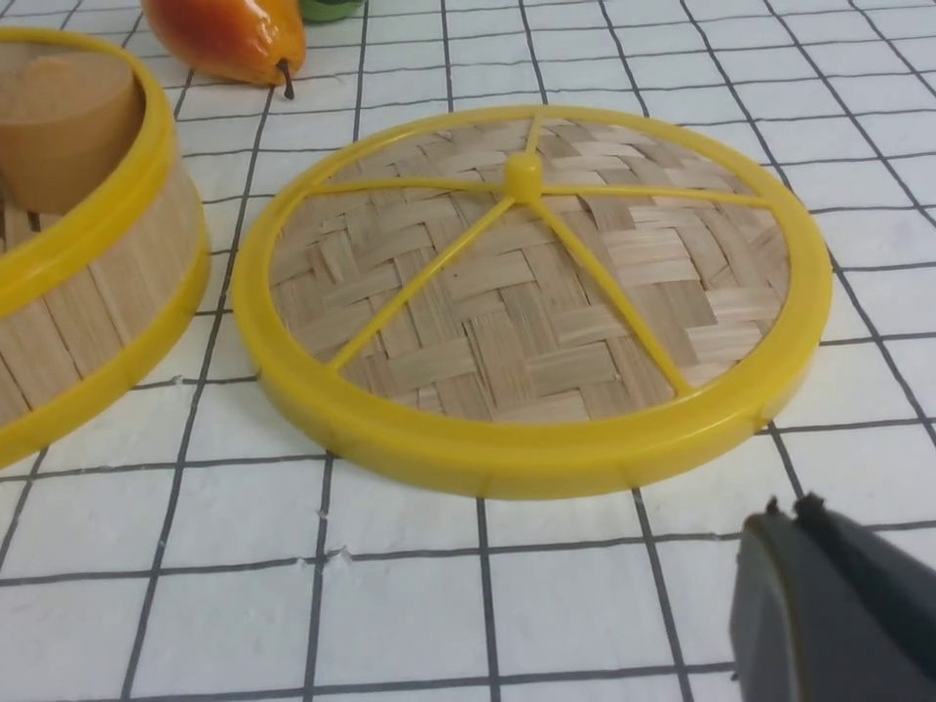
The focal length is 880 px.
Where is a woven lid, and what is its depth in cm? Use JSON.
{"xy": [531, 293], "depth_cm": 29.1}
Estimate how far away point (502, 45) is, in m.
0.498
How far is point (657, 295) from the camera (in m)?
0.291
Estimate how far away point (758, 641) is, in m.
0.089
